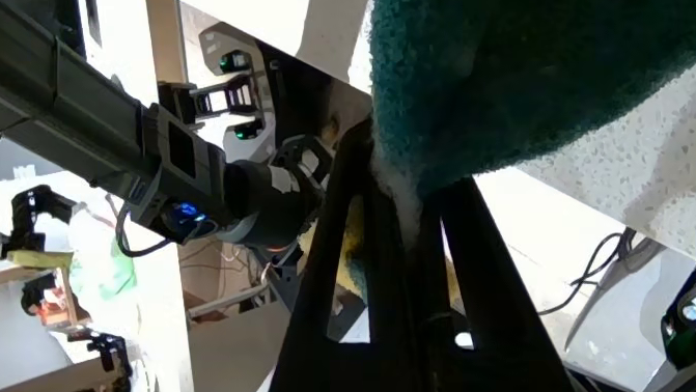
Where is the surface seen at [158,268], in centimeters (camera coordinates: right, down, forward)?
(-43.7, 16.2, 152.7)

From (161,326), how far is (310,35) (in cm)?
117.5

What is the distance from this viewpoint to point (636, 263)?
113.4 cm

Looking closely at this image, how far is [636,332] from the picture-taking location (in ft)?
3.804

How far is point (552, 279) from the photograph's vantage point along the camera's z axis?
1.294 meters

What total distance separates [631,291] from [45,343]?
4.706 m

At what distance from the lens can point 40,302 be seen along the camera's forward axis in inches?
187.83

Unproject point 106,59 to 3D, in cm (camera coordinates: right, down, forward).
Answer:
(-51.4, -29.0, 139.0)

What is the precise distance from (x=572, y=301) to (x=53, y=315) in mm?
4236

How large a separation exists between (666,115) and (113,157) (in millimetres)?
381

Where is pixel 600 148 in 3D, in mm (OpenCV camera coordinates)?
(137, -26, 369)

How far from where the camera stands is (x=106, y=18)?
132.5 cm

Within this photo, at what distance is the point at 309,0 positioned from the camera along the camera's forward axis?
0.606 meters

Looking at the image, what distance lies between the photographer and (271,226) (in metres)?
0.674

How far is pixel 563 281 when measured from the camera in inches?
50.02

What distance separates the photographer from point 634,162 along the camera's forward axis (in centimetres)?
35.2
